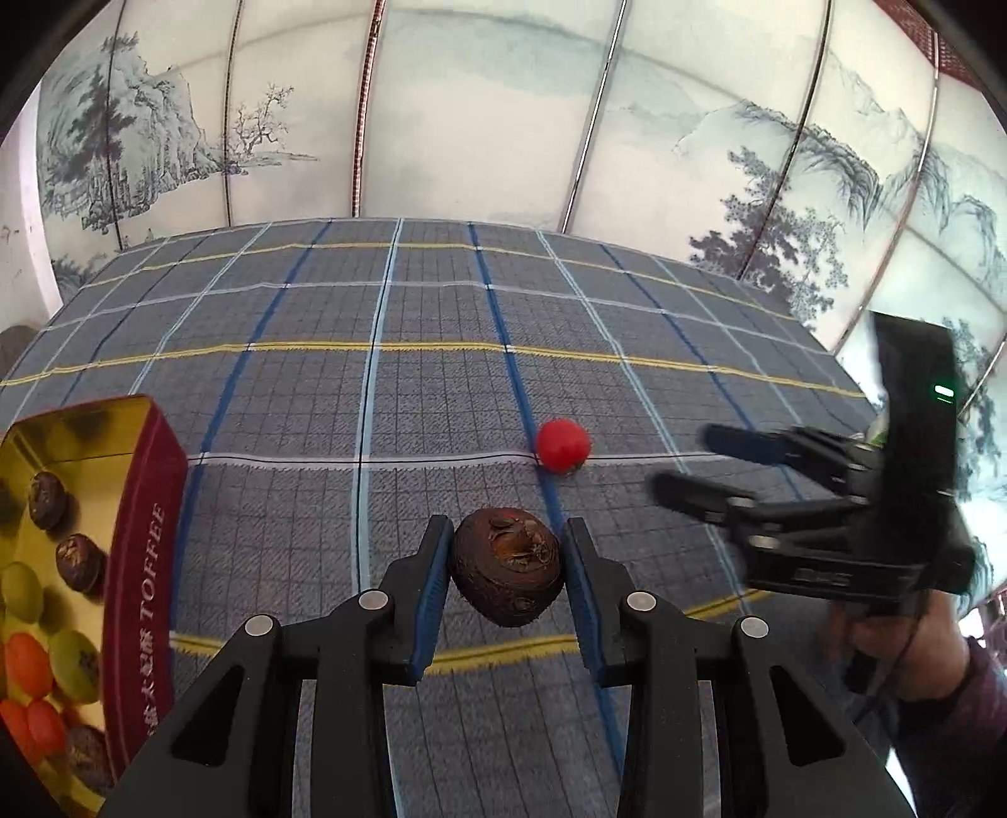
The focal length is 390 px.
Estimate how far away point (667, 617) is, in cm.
6.8
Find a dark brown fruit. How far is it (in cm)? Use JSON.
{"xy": [505, 555], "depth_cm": 10.3}
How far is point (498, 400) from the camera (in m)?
0.258
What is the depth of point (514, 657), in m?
0.147
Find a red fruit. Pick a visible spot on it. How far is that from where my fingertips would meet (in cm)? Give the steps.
Where the fingertips would meet: pixel (504, 527), depth ≈ 13.1 cm
Red fruit: pixel (561, 444), depth ≈ 21.2 cm
Forward = object depth − fingertip depth = 21.2 − 13.1 = 8.1 cm
Right of the fingertips ≈ 3.1 cm
Down from the fingertips ≈ -2.5 cm
Distance = √(forward² + right² + down²) = √(8.1² + 3.1² + (-2.5)²) = 9.0 cm
